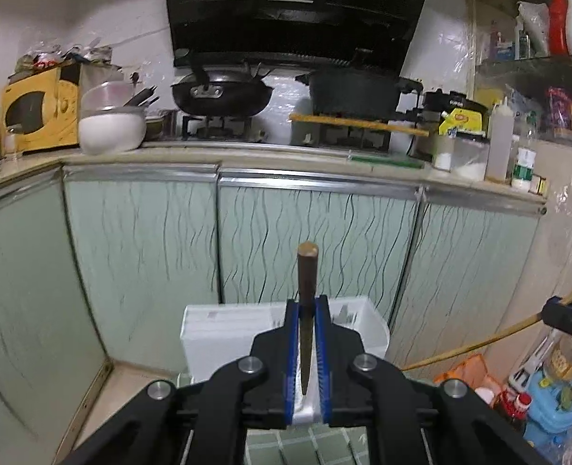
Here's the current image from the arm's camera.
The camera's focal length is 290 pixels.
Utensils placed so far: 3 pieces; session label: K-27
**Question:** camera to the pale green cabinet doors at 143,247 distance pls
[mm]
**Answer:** 664

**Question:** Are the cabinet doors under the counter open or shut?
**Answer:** shut

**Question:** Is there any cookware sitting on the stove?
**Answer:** Yes, dark cookware is sitting on the stove.

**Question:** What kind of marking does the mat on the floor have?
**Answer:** It has a grid of pale lines on a green background.

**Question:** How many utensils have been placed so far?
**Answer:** So far, 3 pieces have been placed.

